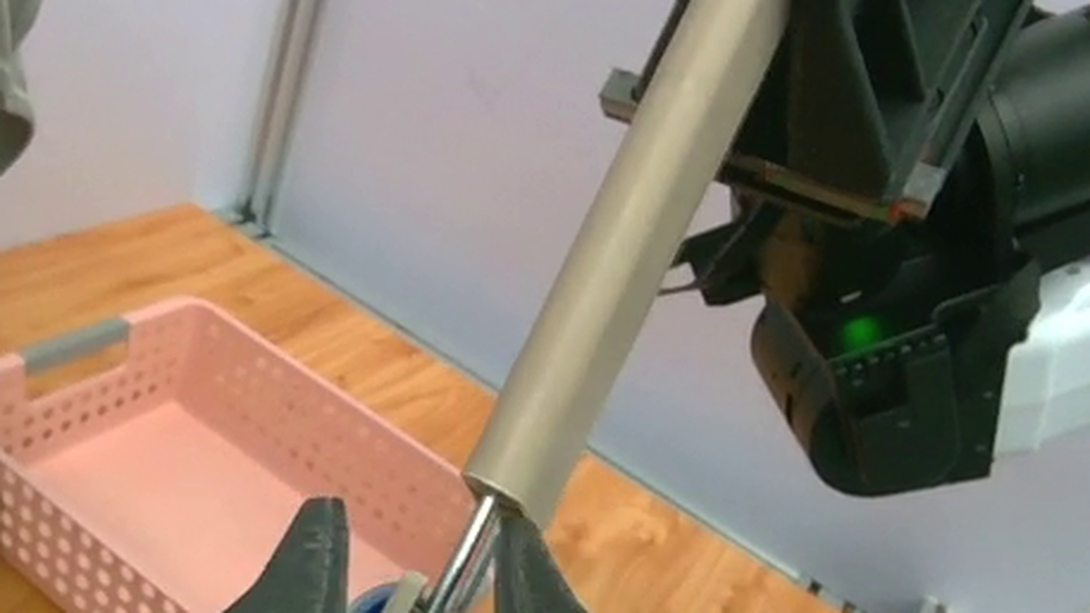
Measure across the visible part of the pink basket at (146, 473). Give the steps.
True span ≈ 22.9 cm
Edges: (1, 540), (368, 411)
Span in pixels = √((368 − 1)² + (540 − 411)²) = 389 px
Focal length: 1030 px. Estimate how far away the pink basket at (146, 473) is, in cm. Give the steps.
Distance from the camera = focal length × true span ÷ span in pixels = 1030 × 22.9 ÷ 389 = 60.6 cm
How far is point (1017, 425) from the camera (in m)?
0.339
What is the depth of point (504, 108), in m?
0.895
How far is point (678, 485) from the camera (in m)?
0.923
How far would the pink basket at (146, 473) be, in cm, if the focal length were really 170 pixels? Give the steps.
Distance from the camera = focal length × true span ÷ span in pixels = 170 × 22.9 ÷ 389 = 10.0 cm
